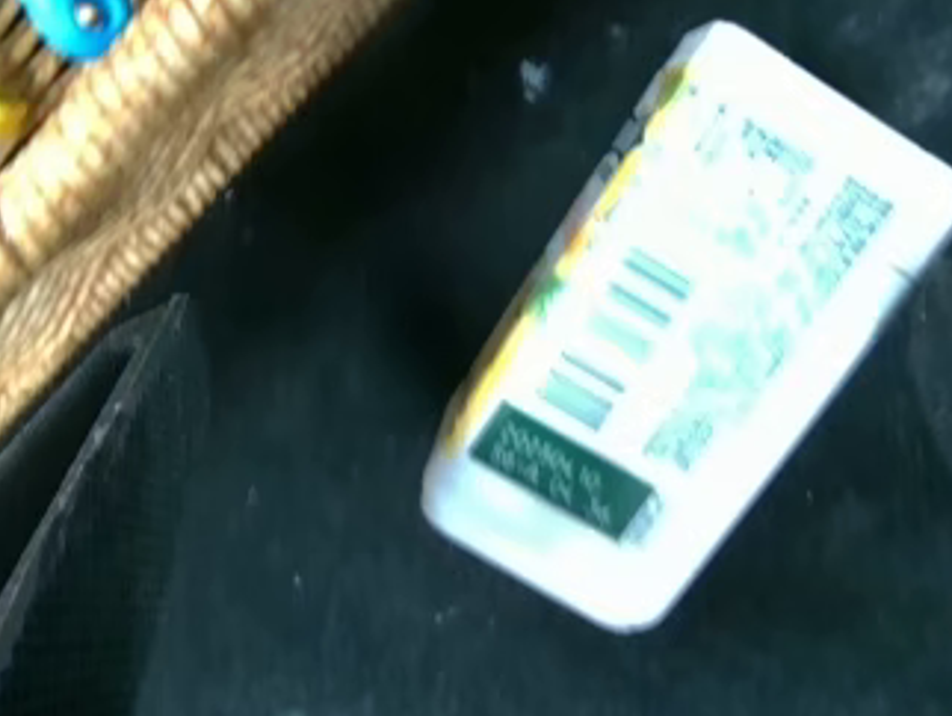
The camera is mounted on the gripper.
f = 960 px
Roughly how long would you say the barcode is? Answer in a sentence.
It's 1.0 inches long.

